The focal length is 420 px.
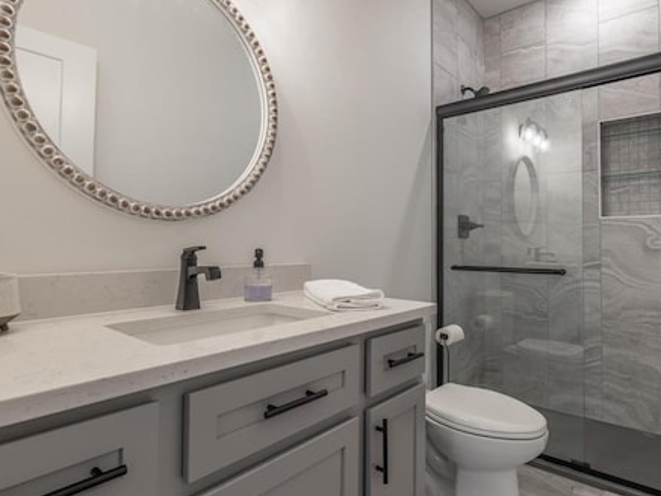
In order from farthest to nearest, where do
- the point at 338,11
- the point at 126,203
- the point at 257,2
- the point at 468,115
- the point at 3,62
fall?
the point at 468,115, the point at 338,11, the point at 257,2, the point at 126,203, the point at 3,62

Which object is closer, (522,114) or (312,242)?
(312,242)

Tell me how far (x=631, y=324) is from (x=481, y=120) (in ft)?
4.86

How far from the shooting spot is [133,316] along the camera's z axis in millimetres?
1104

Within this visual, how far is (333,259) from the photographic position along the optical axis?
5.64ft

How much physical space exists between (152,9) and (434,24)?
1.72 metres

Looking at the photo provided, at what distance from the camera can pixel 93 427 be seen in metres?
0.62

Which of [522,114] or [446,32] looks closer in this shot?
[522,114]

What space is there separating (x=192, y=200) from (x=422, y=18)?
1.76 meters

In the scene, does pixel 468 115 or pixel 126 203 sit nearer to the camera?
pixel 126 203

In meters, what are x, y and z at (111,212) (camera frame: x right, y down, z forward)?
(-0.57, -0.10, 1.16)

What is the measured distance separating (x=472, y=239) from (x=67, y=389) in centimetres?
206

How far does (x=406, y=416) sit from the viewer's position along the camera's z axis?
47.4 inches

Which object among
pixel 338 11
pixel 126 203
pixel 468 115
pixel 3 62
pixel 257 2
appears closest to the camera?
pixel 3 62

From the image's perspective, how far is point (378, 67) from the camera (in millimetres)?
1948

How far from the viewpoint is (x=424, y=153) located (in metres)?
2.29

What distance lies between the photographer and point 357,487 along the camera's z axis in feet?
3.45

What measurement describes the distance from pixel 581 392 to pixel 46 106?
2363 millimetres

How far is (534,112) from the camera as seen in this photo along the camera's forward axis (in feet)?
6.57

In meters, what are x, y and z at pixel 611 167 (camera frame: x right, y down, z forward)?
(1.74, -0.50, 2.40)

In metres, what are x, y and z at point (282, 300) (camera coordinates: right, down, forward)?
(-0.15, 0.17, 1.38)

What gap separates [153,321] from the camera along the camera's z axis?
1.09m

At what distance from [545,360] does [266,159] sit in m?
1.68
